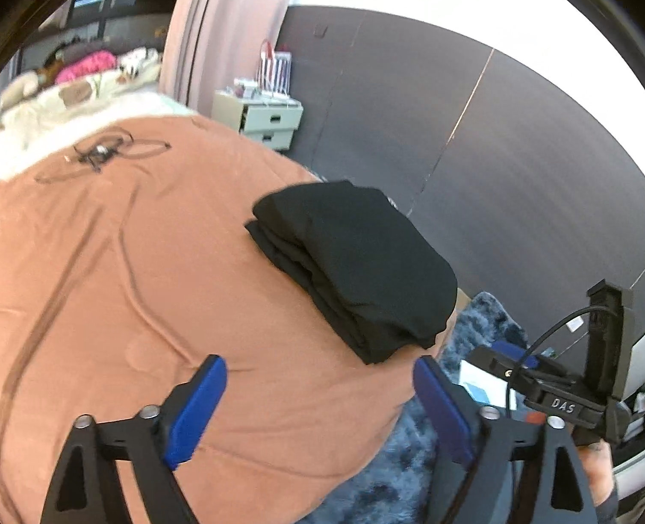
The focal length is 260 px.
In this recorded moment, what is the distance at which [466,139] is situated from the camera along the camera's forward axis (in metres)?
0.910

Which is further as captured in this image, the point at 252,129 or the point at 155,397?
the point at 252,129

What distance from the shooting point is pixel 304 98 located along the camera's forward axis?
4.438 ft

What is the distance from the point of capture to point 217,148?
0.571 metres

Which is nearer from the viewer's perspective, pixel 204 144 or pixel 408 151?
pixel 204 144

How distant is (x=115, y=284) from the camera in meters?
0.277

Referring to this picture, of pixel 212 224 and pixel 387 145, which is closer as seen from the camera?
pixel 212 224

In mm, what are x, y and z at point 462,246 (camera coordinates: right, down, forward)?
(663, -82, 1115)

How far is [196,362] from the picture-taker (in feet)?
0.793

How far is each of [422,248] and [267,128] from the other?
123.8 cm

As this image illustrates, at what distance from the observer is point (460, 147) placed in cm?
94.2

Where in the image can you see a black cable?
[101, 152]

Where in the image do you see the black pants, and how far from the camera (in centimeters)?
(357, 266), 32.7 centimeters

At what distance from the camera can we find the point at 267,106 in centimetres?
122.0

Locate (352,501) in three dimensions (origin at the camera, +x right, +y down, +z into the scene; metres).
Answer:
(0.076, 0.557, 0.417)

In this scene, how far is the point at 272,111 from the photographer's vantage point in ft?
4.063

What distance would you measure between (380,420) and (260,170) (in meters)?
0.545

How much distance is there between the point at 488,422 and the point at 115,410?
0.990 feet

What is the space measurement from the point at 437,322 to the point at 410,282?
6.8cm

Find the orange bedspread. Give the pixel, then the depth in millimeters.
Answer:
(122,266), 306 millimeters
